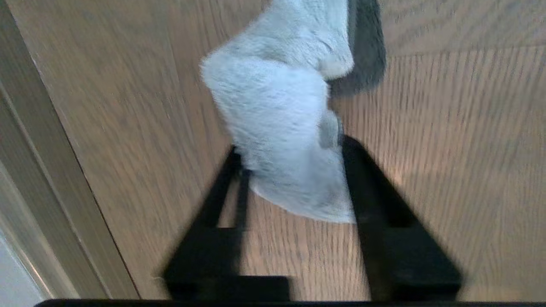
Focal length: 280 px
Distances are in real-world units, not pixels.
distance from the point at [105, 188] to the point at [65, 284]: 8.9 centimeters
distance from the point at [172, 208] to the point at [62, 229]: 9.3 centimeters
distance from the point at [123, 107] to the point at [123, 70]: 3.0 centimeters
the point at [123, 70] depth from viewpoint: 21.2 centimeters
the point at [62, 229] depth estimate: 24.5 centimeters
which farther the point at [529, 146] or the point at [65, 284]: the point at [65, 284]
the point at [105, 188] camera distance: 26.8 centimeters
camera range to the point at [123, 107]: 22.7 centimeters
